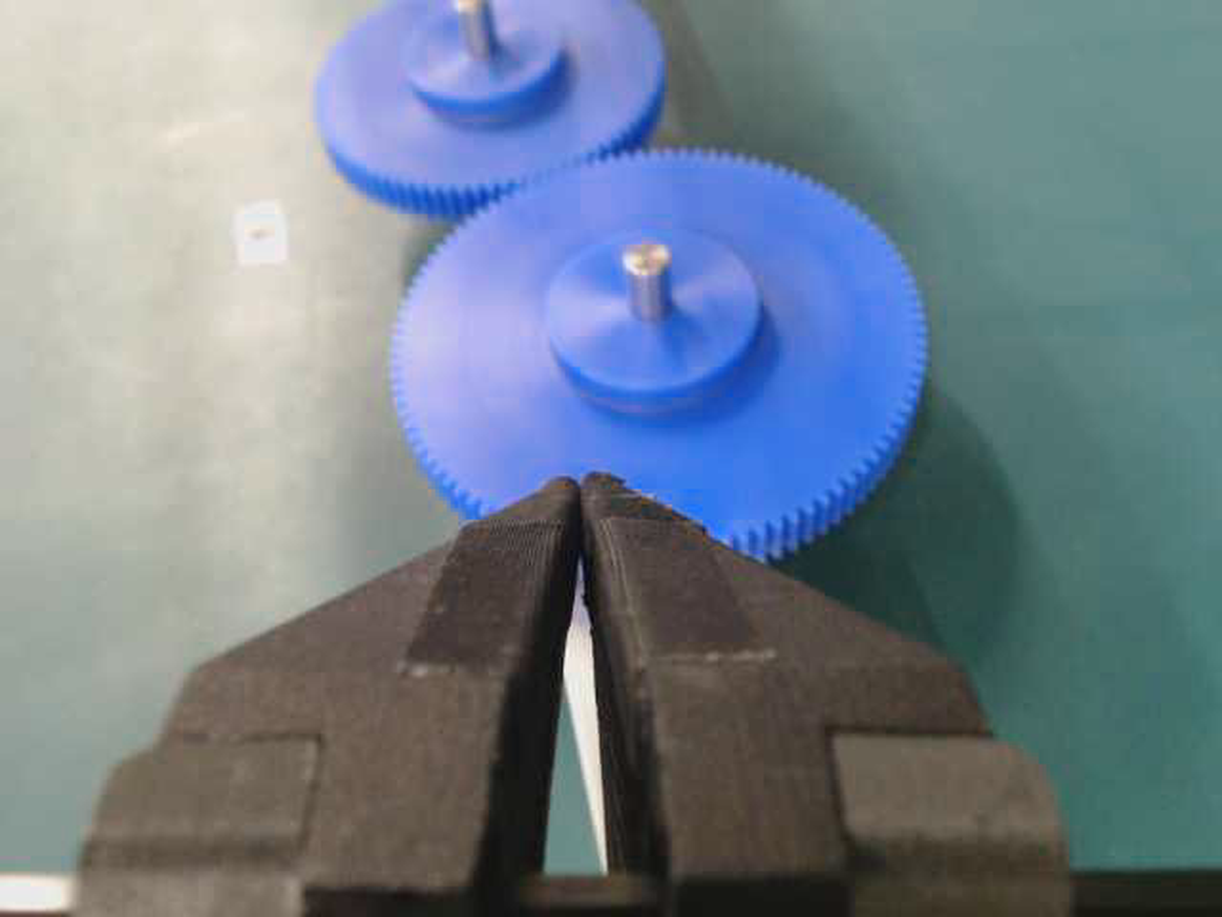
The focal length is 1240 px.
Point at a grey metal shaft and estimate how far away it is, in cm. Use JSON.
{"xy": [646, 258], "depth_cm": 32.1}
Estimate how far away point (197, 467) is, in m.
0.400
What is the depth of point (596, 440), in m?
0.327
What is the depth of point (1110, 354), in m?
0.388
